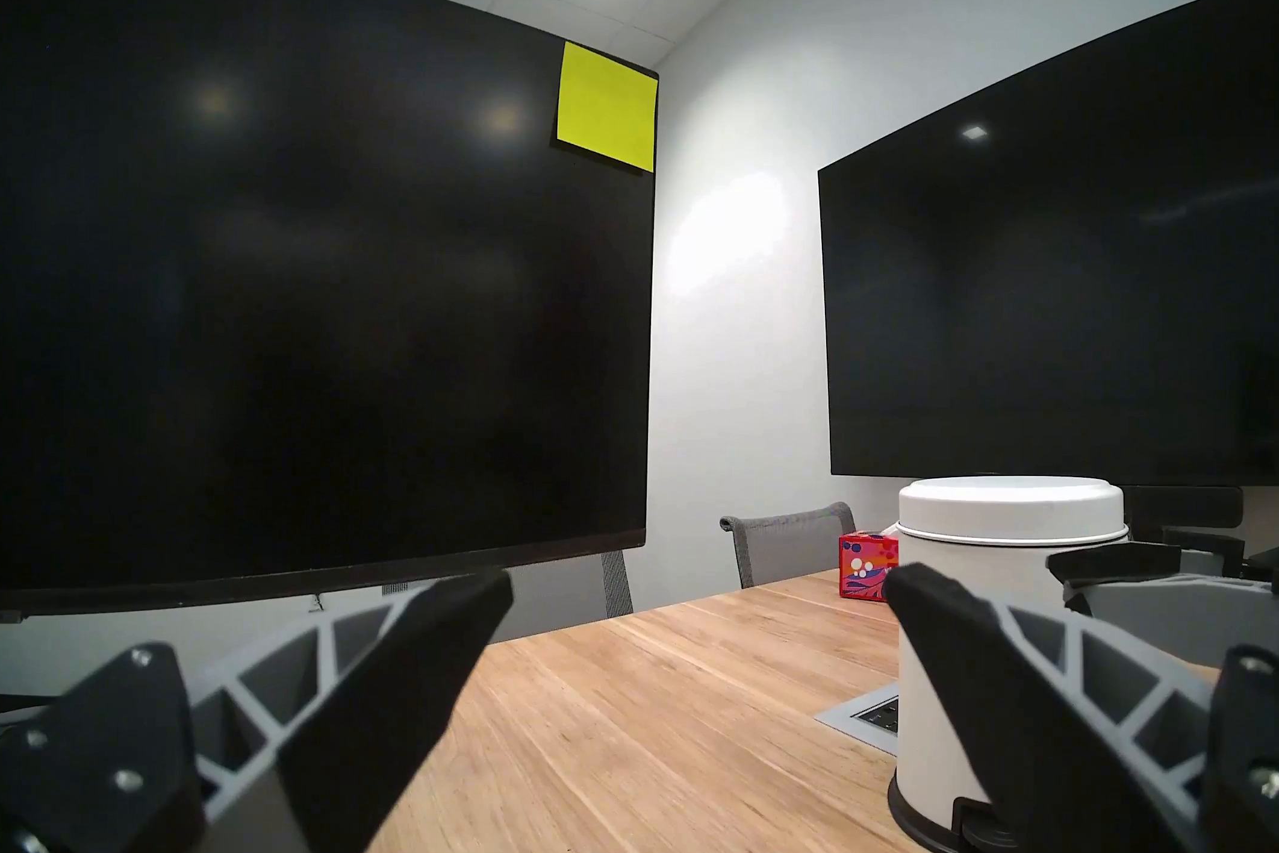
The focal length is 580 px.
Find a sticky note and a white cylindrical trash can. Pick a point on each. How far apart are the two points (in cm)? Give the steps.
Sticky note: pixel (606, 102), depth ~ 39.6 cm
White cylindrical trash can: pixel (992, 529), depth ~ 37.7 cm
Gap in the image plane ~ 39.3 cm
Depth gap = 39.6 - 37.7 = 1.9 cm
Total distance = sqrt(gap in the image plane**2 + depth gap**2) = sqrt(39.3**2 + 1.9**2) = 39.3 cm
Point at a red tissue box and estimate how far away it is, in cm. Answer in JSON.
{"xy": [869, 555], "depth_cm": 110.5}
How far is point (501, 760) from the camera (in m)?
0.536
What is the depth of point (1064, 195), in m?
1.184
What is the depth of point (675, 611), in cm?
106.0
